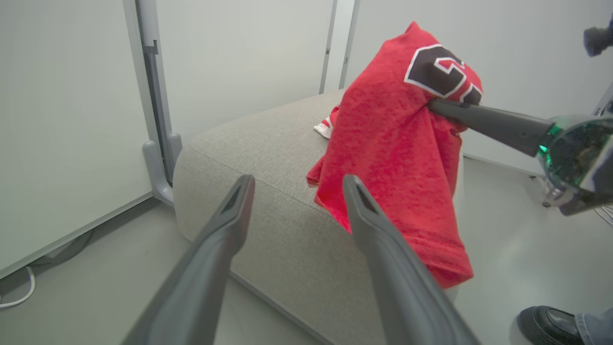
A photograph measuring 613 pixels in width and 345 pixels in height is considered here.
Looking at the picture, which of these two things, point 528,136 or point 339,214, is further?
point 339,214

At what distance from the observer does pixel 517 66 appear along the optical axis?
102.3cm

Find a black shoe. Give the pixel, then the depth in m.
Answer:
(545, 324), 0.500 m

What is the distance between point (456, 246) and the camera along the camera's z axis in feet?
0.578

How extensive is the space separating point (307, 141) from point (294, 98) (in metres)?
0.898

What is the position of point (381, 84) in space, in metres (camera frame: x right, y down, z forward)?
(0.062, -0.066, 0.191)

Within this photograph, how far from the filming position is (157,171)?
0.713m

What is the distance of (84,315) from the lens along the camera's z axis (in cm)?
46.5

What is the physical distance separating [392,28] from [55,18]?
4.312 feet

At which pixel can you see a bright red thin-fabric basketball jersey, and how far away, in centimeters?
[383, 158], 19.9 centimeters

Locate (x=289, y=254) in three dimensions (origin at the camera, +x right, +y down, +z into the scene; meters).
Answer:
(-0.026, 0.138, 0.359)

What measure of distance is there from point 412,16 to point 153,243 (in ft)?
4.777

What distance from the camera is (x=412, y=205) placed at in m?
0.189

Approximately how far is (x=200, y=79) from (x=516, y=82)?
1358mm

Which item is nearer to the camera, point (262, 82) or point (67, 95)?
point (67, 95)

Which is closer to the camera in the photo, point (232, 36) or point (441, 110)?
point (441, 110)

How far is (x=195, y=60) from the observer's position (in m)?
0.703

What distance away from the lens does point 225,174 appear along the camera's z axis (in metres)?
0.411

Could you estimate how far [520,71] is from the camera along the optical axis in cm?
102.5
